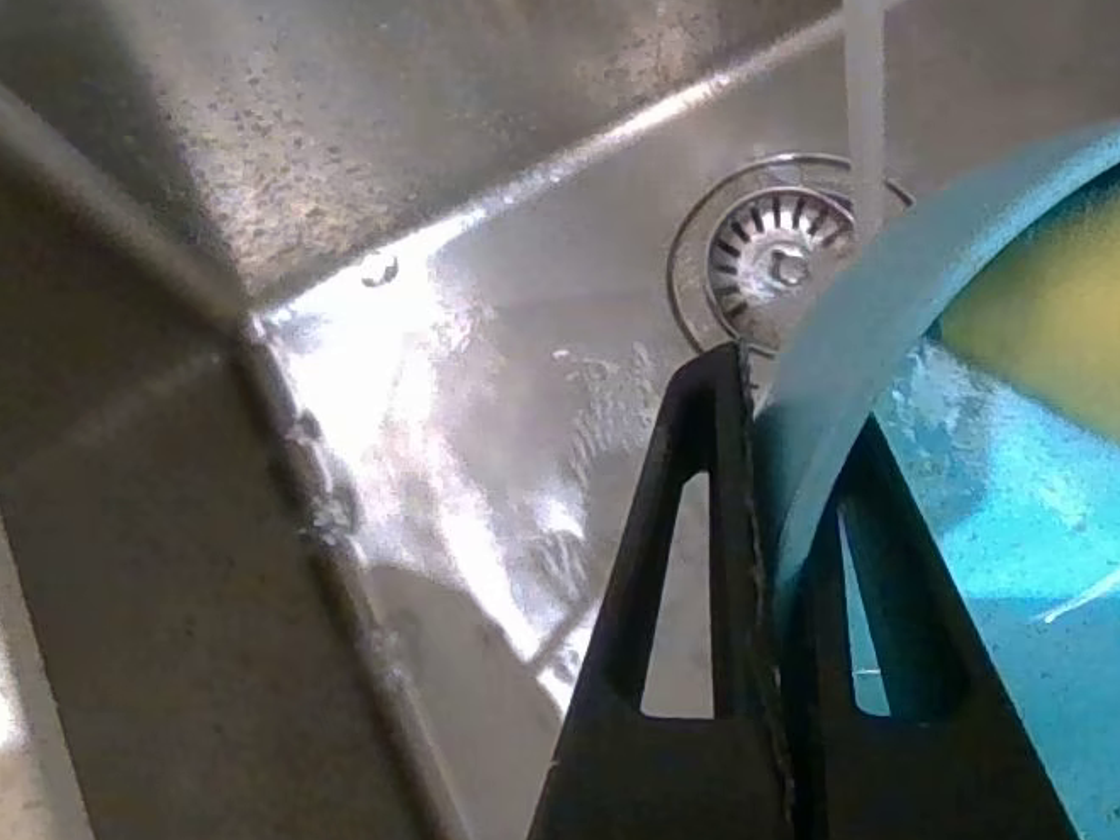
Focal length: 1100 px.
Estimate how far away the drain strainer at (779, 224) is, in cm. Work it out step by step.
True size ≈ 10.8 cm
Endpoints: (689, 336), (833, 158)
Apparent size = sqrt((833 - 689)^2 + (336 - 158)^2) = 229 px
Distance from the camera = focal length * true size / apparent size = 1100 * 10.8 / 229 = 51.9 cm
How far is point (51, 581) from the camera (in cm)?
27.4
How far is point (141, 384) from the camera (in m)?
0.381
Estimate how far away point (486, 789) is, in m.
0.433
